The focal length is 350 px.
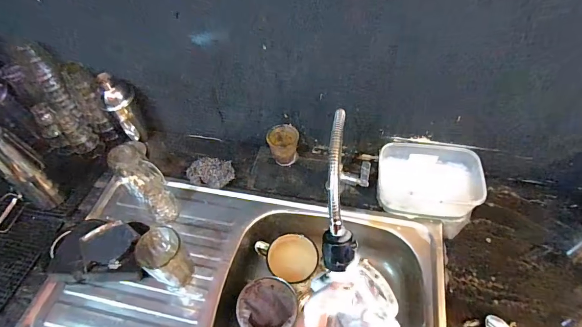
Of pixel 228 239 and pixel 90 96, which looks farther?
pixel 90 96

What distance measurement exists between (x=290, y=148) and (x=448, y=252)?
0.40 meters

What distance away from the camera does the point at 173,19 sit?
0.75 m

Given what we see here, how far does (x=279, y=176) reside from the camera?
2.713 ft

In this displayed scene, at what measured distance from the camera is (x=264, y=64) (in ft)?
2.45

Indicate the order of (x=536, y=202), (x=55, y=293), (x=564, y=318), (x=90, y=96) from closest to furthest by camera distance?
1. (x=564, y=318)
2. (x=55, y=293)
3. (x=536, y=202)
4. (x=90, y=96)

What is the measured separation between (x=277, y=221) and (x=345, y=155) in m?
0.23

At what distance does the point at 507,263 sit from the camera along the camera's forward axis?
0.66 m

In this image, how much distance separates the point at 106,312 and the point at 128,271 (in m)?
0.08

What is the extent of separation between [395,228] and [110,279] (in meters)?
0.57

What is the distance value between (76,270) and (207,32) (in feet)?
1.80

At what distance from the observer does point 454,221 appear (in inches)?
28.12

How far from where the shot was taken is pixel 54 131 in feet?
2.75

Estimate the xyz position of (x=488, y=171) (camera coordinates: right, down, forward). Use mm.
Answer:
(428, 18, 752)

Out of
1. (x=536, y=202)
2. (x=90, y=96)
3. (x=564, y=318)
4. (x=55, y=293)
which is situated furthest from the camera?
(x=90, y=96)

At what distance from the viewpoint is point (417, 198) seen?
709 millimetres

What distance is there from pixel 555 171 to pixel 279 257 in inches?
23.24

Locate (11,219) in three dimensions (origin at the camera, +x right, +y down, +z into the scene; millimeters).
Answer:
(-616, 122, 762)

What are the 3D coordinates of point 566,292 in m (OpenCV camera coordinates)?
(0.497, 0.234, 0.626)

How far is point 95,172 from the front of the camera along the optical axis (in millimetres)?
869

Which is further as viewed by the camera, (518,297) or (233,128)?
(233,128)

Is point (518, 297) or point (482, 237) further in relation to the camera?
point (482, 237)

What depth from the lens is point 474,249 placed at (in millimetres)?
678
